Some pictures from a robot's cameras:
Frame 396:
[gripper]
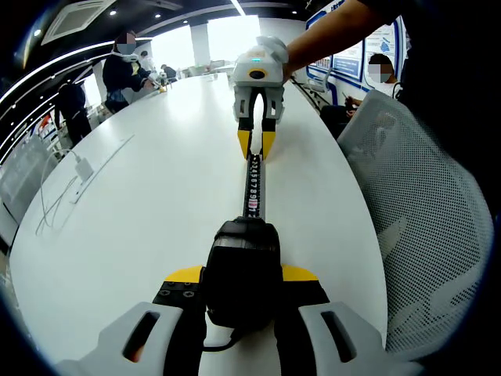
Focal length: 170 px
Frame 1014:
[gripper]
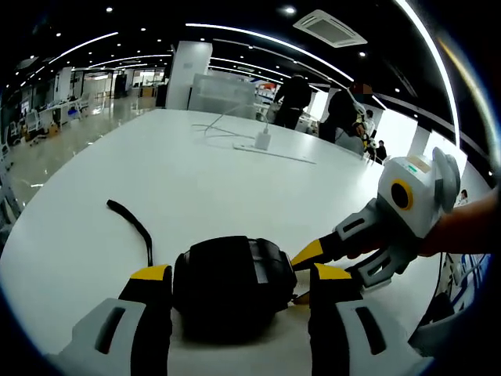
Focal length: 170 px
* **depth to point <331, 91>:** 474 centimetres
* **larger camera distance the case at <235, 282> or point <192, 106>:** point <192, 106>
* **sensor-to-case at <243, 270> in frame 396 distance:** 8 centimetres
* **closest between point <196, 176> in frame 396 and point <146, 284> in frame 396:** point <146, 284> in frame 396
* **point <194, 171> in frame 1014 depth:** 33 centimetres
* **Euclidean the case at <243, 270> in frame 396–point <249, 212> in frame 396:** 13 centimetres
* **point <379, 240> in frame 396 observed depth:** 19 centimetres
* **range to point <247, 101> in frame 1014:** 103 centimetres
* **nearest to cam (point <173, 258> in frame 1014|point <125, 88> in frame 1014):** point <173, 258> in frame 1014
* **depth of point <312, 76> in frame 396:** 289 centimetres
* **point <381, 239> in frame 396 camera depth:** 19 centimetres
